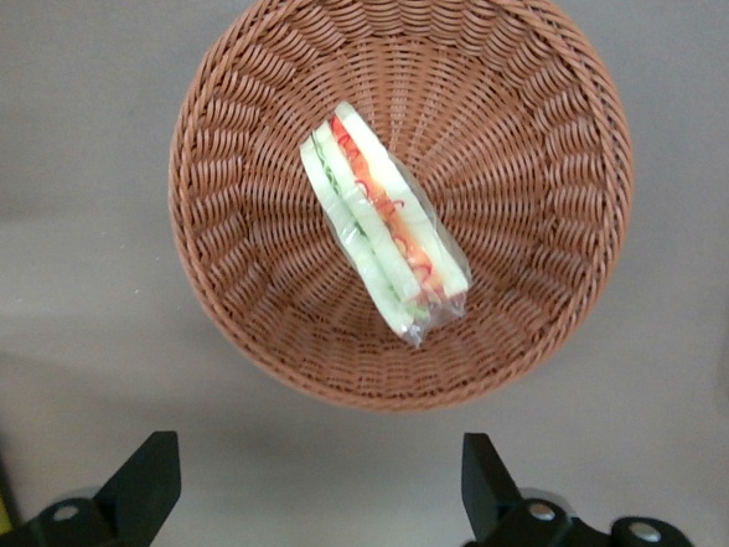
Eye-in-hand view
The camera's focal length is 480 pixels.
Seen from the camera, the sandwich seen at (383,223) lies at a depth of 26.4 centimeters.
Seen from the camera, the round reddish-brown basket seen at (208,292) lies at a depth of 33.0 centimeters.
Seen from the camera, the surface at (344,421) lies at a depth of 42.4 centimeters.
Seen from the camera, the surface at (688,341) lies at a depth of 38.5 centimeters.
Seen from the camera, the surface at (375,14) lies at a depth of 29.1 centimeters.
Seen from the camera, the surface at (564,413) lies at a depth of 41.1 centimeters.
